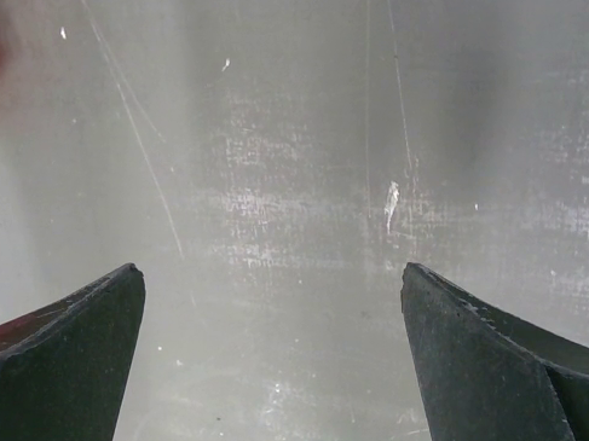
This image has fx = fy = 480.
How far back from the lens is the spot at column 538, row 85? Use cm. 18.9 cm.
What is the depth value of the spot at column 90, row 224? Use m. 0.316 m.
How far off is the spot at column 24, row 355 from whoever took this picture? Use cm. 7.8 cm.
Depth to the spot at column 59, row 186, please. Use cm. 31.7 cm.
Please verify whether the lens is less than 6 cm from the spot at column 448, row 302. No.
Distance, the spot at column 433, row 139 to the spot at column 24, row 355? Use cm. 18.1 cm.
